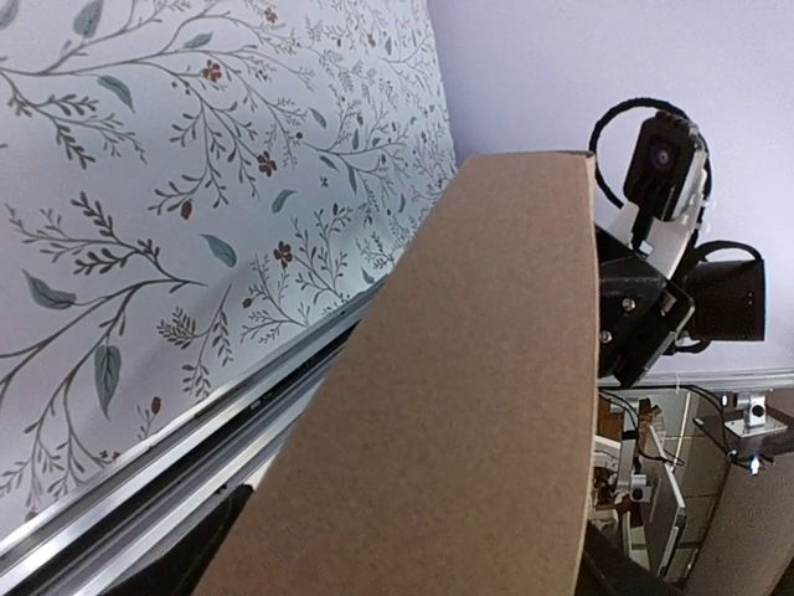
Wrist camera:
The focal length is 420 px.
1. State the lateral offset of the cardboard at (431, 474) with respect to the gripper tips. Give it in centimeters.
right by 0.6 centimetres
2. Could you estimate how far the cardboard is from the camera?
Options: 6.9 centimetres | 13.3 centimetres
6.9 centimetres
3. Looking at the wrist camera feed, what's the up/down separation between the cardboard and the gripper's pointing line?
Options: up by 2.9 centimetres | down by 2.9 centimetres
up by 2.9 centimetres
